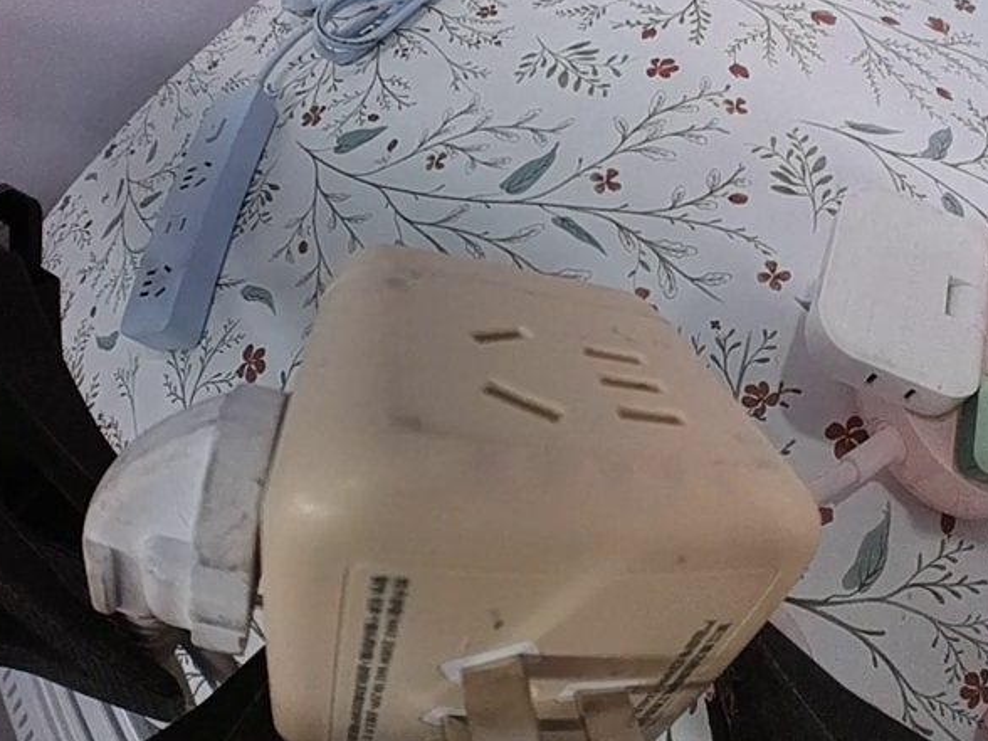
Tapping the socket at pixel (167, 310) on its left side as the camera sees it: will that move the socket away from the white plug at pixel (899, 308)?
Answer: No
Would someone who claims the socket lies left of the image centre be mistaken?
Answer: No
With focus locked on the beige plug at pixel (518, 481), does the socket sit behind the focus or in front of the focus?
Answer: Behind the focus
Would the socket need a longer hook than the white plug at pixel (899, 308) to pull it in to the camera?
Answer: Yes
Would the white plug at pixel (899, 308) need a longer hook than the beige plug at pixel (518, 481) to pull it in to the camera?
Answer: Yes
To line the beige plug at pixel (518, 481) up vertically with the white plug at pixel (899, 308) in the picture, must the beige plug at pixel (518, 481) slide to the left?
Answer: No
